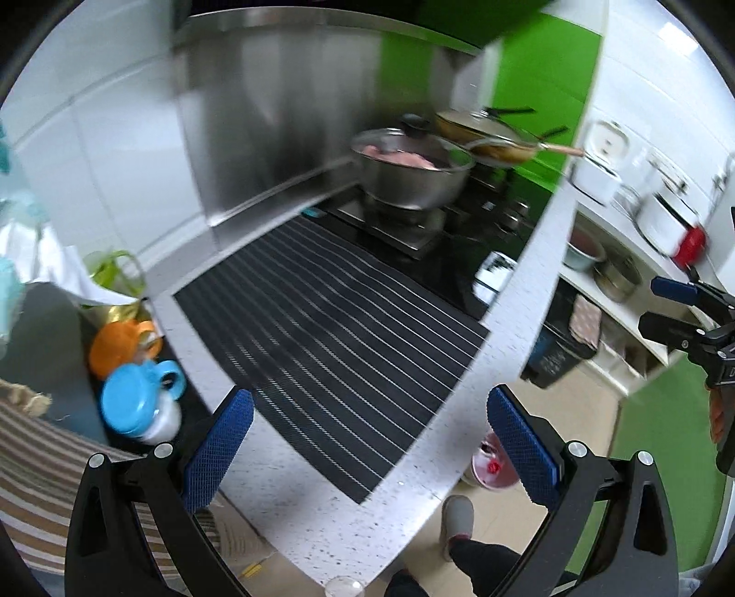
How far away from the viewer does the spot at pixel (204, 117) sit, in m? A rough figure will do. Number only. 0.31
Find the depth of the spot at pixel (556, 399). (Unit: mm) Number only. 1133
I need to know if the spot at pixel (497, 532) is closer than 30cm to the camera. No
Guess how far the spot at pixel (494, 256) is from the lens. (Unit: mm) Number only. 505
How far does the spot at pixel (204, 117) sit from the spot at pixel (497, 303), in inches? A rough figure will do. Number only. 22
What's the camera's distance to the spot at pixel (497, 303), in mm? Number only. 439
